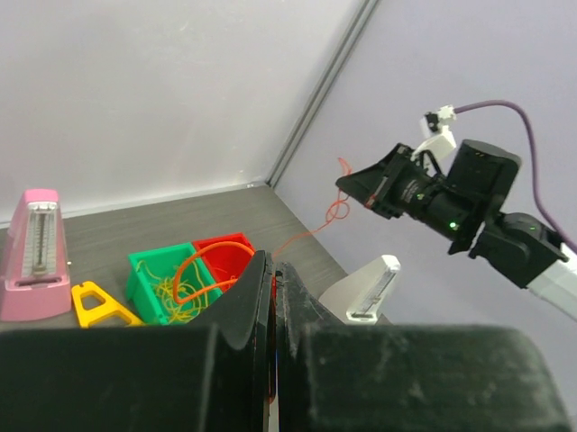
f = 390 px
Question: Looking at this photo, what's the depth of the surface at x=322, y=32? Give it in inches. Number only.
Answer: 34.2

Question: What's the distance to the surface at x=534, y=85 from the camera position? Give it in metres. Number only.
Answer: 0.704

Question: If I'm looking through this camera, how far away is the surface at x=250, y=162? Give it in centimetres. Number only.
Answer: 103.5

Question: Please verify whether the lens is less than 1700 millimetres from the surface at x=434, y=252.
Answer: Yes.

